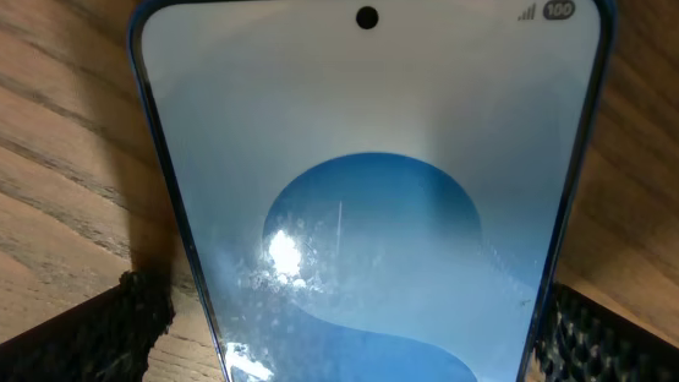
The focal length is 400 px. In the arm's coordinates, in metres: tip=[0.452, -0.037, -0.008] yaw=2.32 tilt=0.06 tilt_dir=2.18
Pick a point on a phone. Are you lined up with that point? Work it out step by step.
Phone: pixel (368, 107)
Where the gripper would land: (345, 302)
Error right in the image ≈ 0.004 m
Error up in the image ≈ 0.050 m
Image right, in the arm's axes = (cos(yaw), sin(yaw)) = (cos(2.32), sin(2.32)) = (-0.681, 0.732)
Image up, in the arm's axes = (-sin(yaw), cos(yaw)) = (-0.732, -0.681)
Move = error right × image right + error up × image up = 0.004 × (-0.681, 0.732) + 0.050 × (-0.732, -0.681) = (-0.039, -0.031) m
New position = tip + move = (0.452, -0.037) + (-0.039, -0.031) = (0.413, -0.068) m
Distance to move = √((-0.039)² + (-0.031)²) = 0.050 m
Lined up (within 0.02 m)? 0.050 ≥ 0.02, so no
